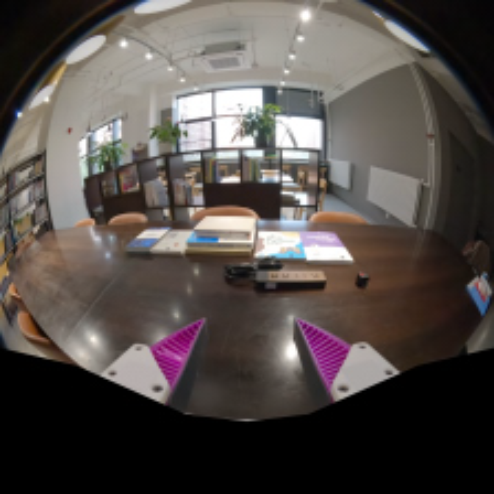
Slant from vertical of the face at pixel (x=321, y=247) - 89°
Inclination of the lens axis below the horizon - 28°
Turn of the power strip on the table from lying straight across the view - 2°
